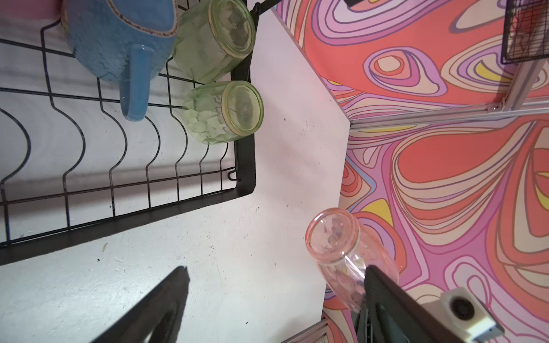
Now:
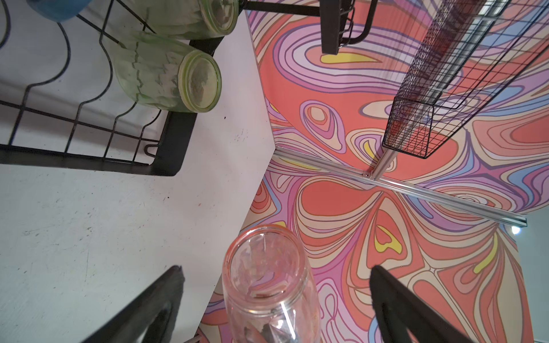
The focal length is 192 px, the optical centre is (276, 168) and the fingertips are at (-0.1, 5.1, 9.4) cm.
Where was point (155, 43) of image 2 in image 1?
[203, 93]
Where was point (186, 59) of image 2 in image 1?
[224, 96]
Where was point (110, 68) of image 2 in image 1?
[183, 129]
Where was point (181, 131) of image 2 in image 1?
[247, 153]
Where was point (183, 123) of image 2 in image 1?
[247, 145]
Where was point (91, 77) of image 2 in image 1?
[175, 141]
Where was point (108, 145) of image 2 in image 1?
[201, 185]
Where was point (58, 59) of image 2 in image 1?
[154, 140]
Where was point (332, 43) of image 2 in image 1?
out of view
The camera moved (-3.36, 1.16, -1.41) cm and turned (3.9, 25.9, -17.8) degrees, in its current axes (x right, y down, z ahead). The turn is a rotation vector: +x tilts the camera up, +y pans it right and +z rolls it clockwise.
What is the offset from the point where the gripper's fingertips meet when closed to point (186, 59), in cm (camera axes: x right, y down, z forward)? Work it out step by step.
Match in image 1: (224, 96)
Lens distortion: small
With the camera's turn undone = (224, 96) rotated by (-3.9, -25.9, 17.8) degrees = (146, 66)
Parallax in x = 146 − 186 = -40 px
Pixels from centre = 146 − 276 = -130 px
Depth = (focal length × move right − pixels from centre × move ahead) / parallax = (192 × (-3.36) − (-130) × (-1.41)) / (-40) = (-645.12 − 183.3) / (-40) = -828.42 / (-40) = 20.7 cm
Right of the camera ≈ -9.7 cm
Down from the camera ≈ -11.1 cm
From the fingertips = (right, down, depth) − fingertips = (-9.7, -11.1, 20.7) − (-0.1, 5.1, 9.4) = (-9.6, -16.2, 11.3) cm
Would the fingertips close on that exact spot? no
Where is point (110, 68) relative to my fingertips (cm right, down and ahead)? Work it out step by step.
Match in image 1: (183, 129)
Lens distortion: small
With the camera's turn undone = (183, 129) rotated by (-3.9, -25.9, 17.8) degrees = (64, 76)
Parallax in x = 64 − 110 = -46 px
Pixels from centre = 64 − 276 = -212 px
Depth = (focal length × move right − pixels from centre × move ahead) / parallax = (192 × (-3.36) − (-212) × (-1.41)) / (-46) = (-645.12 − 298.92) / (-46) = -944.04 / (-46) = 20.5 cm
Right of the camera ≈ -17.8 cm
Down from the camera ≈ -10.1 cm
From the fingertips = (right, down, depth) − fingertips = (-17.8, -10.1, 20.5) − (-0.1, 5.1, 9.4) = (-17.7, -15.2, 11.1) cm
Would the fingertips close on that exact spot? no
